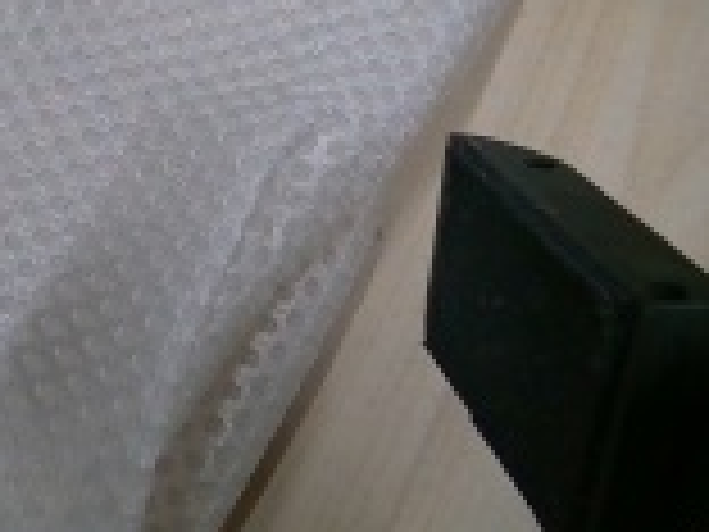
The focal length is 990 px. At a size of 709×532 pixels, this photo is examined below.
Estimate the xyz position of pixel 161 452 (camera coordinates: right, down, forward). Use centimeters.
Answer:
(-2.6, 2.5, 13.0)

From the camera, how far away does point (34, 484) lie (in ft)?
0.409

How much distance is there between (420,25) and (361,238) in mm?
34

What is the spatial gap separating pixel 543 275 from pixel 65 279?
2.72 inches

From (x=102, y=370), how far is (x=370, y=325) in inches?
1.47

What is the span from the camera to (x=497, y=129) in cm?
15.0

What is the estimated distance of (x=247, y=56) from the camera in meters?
0.142

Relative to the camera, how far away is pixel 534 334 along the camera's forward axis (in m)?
0.089

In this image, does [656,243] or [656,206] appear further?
[656,206]

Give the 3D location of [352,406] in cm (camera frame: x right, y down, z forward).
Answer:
(-0.1, 1.9, 13.8)

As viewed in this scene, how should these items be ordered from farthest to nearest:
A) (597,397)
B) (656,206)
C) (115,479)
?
(656,206) > (115,479) > (597,397)

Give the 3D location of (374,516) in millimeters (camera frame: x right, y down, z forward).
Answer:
(2, 33, 136)

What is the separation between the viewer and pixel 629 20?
158 millimetres

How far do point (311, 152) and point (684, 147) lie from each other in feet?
0.181

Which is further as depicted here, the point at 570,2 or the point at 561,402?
the point at 570,2

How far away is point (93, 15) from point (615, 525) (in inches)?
3.83

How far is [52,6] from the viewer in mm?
137

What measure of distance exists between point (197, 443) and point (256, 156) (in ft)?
0.133

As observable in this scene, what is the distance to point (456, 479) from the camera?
0.456ft

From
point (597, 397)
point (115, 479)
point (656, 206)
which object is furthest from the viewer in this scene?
point (656, 206)

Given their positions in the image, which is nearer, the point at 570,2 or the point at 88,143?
the point at 88,143

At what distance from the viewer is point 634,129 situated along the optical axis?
0.508 ft

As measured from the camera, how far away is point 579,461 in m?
0.083
